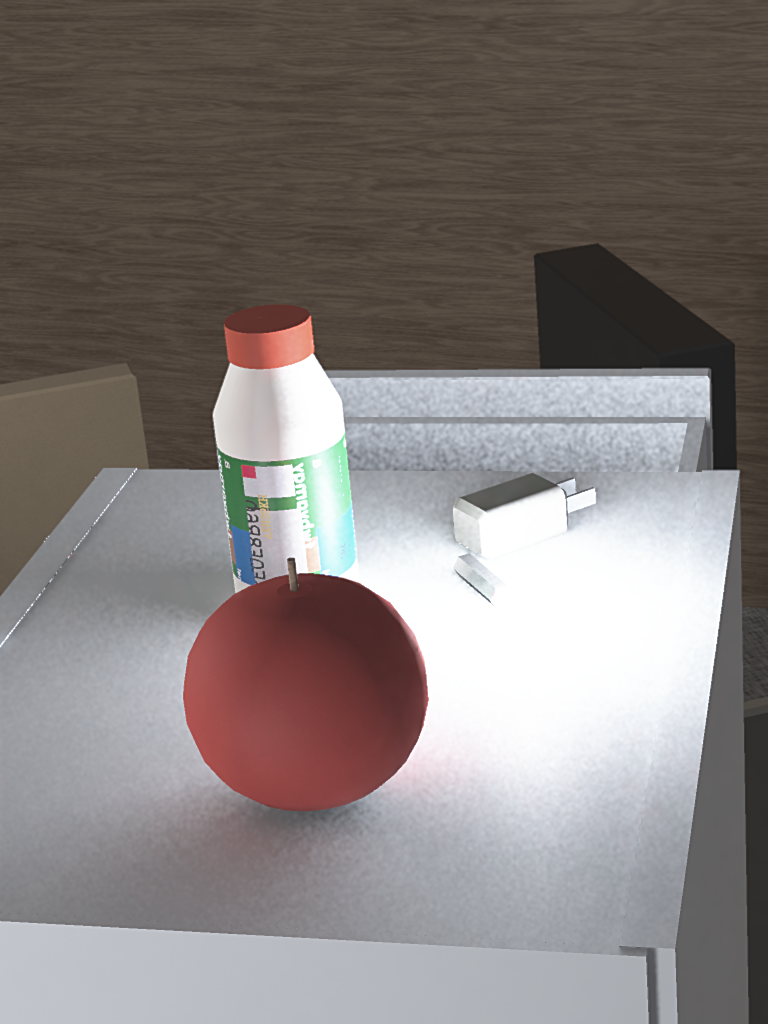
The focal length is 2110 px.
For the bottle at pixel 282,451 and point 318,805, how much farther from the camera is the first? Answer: About 103 mm
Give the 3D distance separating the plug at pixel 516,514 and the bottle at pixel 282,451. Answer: About 106 mm
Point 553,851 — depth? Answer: About 611 mm
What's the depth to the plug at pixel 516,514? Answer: About 787 mm
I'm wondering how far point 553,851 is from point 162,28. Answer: About 3541 mm
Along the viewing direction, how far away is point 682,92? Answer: About 3640 mm
